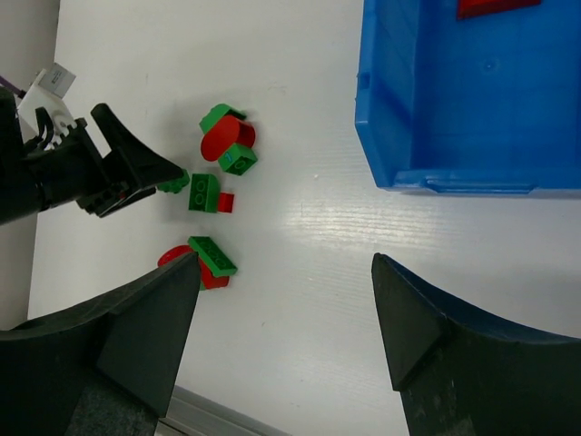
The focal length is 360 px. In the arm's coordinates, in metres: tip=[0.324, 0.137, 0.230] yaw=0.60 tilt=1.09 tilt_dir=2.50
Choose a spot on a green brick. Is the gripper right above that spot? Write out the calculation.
Green brick: at (221, 265)
Going straight down, the gripper lands at: (412, 260)
Gap right in the picture: about -0.214 m
Gap up in the picture: about -0.006 m
Picture right, in the arm's axes = (cos(yaw), sin(yaw)) = (cos(0.60), sin(0.60)) = (0.825, 0.565)
Picture up, in the arm's axes = (-sin(yaw), cos(yaw)) = (-0.565, 0.825)
Move = gap right * picture right + gap up * picture up = -0.214 * (0.825, 0.565) + (-0.006) * (-0.565, 0.825) = (-0.173, -0.126) m
New position = tip + move = (0.324, 0.137) + (-0.173, -0.126) = (0.151, 0.011) m
Length of the move = sqrt((-0.173)^2 + (-0.126)^2) = 0.214 m
Lined up (within 0.02 m)? 0.214 >= 0.02, so no
